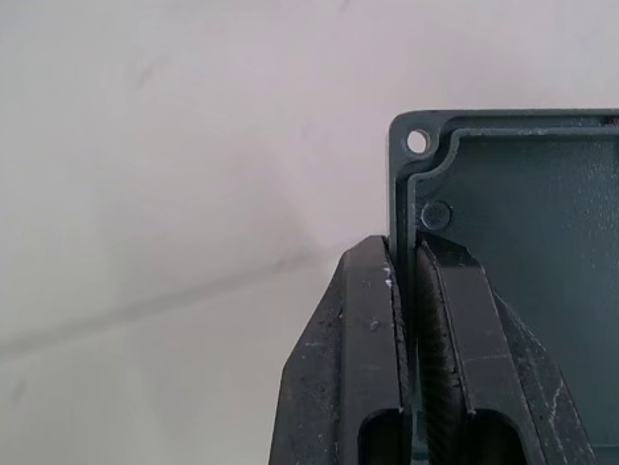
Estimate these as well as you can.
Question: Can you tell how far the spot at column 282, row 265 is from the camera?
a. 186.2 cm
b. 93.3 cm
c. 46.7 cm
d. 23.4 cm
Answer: d. 23.4 cm

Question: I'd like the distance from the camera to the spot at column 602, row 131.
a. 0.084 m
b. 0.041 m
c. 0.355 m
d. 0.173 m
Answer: a. 0.084 m

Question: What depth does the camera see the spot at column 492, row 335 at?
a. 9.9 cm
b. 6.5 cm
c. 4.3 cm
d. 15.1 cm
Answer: b. 6.5 cm

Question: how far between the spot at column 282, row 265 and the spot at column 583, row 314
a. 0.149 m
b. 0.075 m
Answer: a. 0.149 m

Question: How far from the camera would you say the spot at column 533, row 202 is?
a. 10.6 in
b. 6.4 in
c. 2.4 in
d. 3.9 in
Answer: d. 3.9 in

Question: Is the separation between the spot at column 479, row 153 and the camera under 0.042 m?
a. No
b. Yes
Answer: a. No

